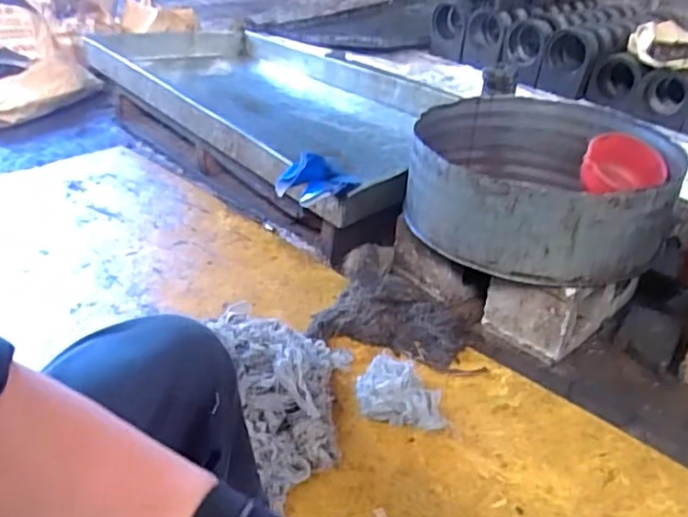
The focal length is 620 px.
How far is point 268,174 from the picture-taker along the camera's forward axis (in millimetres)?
1608

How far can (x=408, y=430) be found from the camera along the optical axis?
1.077 m

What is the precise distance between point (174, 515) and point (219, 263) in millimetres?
1197

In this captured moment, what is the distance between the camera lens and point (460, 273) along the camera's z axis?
134.7cm

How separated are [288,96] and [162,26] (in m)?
0.775

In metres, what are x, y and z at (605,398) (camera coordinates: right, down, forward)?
(0.492, 0.263, 1.160)

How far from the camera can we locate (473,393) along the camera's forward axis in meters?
1.157

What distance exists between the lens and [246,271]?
1462 millimetres

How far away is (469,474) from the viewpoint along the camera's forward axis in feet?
3.316

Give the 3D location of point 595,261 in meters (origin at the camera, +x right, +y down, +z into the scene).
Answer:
(0.461, 0.006, 1.132)

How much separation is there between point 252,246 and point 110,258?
336 millimetres

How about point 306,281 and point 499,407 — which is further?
point 306,281

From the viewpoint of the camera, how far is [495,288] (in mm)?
1263

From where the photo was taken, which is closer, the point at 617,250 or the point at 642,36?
the point at 617,250

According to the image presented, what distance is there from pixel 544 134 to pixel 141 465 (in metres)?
1.407

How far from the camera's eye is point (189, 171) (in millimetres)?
1906

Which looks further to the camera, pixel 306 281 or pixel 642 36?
pixel 642 36

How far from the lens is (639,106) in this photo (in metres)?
2.474

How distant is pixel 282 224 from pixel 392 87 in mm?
708

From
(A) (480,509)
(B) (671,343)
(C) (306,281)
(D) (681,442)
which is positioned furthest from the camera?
(C) (306,281)

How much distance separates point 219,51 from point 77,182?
3.675 ft

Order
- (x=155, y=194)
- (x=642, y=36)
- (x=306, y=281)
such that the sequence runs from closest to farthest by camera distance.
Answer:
(x=306, y=281) → (x=155, y=194) → (x=642, y=36)

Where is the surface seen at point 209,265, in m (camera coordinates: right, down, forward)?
(-0.321, 0.017, 1.485)
